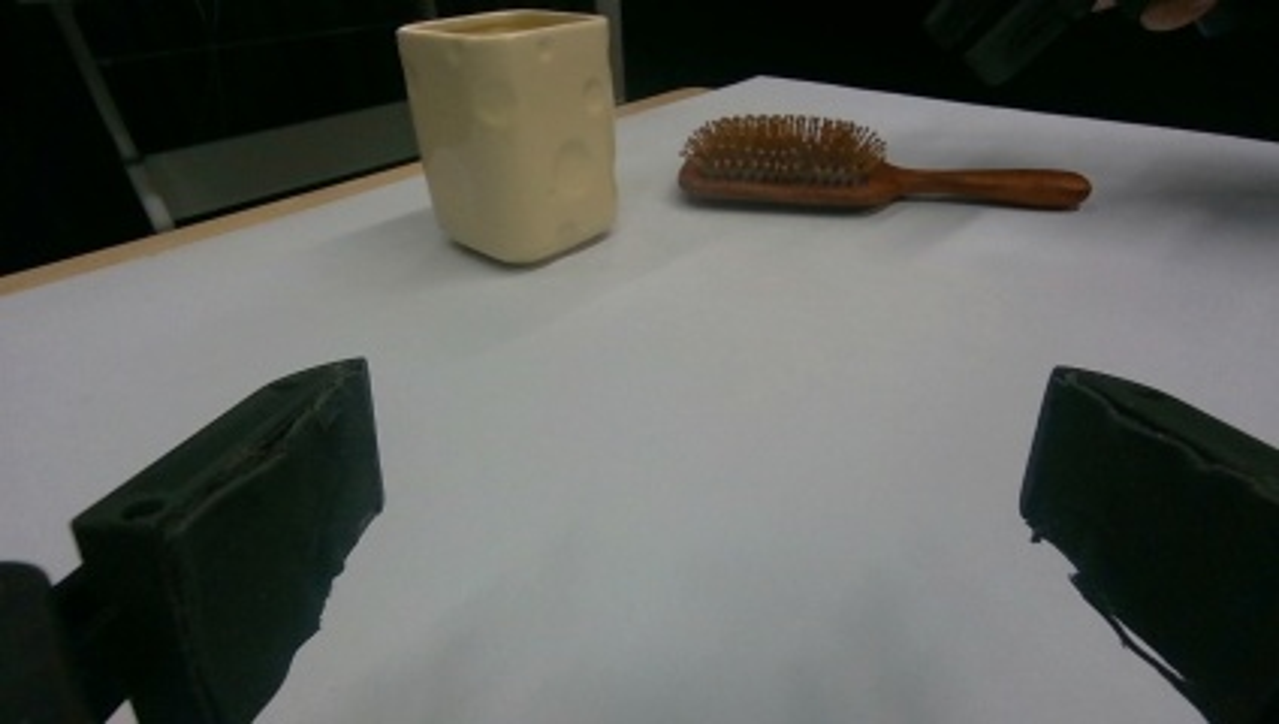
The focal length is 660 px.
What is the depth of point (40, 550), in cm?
19.5
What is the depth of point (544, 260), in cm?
35.1
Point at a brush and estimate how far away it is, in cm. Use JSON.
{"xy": [800, 161], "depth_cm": 37.2}
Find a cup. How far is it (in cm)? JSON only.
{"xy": [514, 128], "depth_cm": 29.7}
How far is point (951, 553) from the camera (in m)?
0.182
